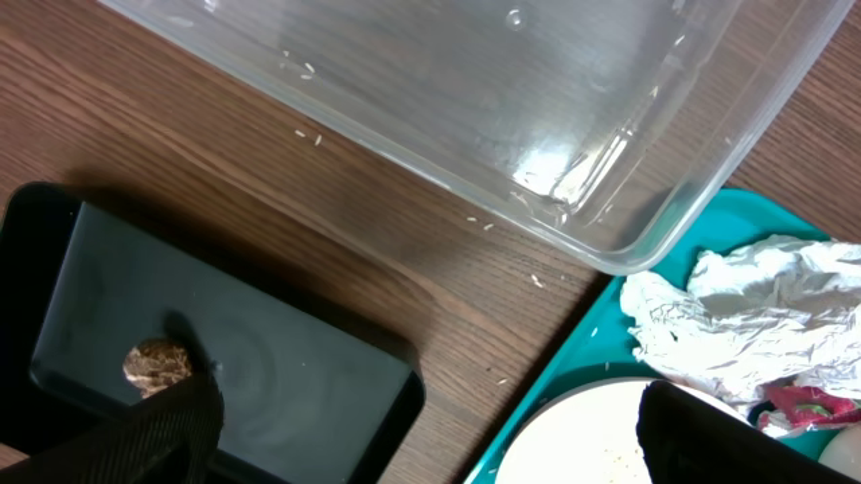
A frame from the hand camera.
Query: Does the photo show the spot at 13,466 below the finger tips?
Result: yes
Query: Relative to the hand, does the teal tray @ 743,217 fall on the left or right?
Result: right
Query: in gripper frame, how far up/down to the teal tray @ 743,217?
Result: down 0.030 metres
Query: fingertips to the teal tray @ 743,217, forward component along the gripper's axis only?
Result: 0.175 metres
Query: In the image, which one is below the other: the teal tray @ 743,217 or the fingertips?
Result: the fingertips
